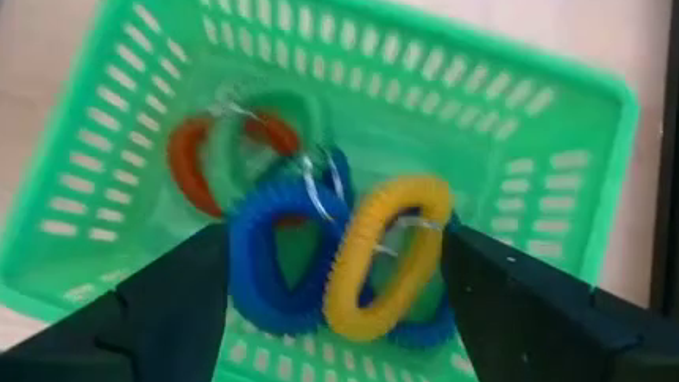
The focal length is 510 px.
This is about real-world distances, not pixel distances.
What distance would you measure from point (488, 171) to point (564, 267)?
57 mm

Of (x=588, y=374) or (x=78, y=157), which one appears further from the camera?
(x=78, y=157)

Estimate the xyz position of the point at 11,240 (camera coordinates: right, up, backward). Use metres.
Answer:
(-0.087, -0.013, -0.129)

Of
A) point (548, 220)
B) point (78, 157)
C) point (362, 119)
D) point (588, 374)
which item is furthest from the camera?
point (362, 119)

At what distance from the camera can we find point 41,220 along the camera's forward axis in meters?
0.138

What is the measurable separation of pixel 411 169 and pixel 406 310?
0.054 meters

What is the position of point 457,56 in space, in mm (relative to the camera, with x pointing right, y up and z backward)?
(35, 40, -155)

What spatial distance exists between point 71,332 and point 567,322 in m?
0.063

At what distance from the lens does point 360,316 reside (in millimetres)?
161

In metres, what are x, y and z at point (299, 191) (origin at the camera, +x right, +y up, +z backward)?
(-0.012, 0.000, -0.154)

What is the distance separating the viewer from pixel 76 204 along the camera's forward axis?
0.152m

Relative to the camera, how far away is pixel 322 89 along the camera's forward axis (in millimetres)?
196

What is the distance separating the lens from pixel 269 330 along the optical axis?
0.526 ft

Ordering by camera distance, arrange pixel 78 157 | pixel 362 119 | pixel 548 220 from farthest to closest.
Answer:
1. pixel 362 119
2. pixel 548 220
3. pixel 78 157

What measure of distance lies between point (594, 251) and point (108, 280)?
0.481 ft

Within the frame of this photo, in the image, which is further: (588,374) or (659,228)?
(659,228)

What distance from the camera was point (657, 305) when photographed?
200mm

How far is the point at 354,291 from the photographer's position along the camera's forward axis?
0.157m

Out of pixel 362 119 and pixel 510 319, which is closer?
pixel 510 319

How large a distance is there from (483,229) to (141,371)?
6.27 inches

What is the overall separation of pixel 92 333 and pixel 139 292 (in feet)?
0.038

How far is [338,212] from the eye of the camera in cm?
16.1

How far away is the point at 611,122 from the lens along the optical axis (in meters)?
0.151
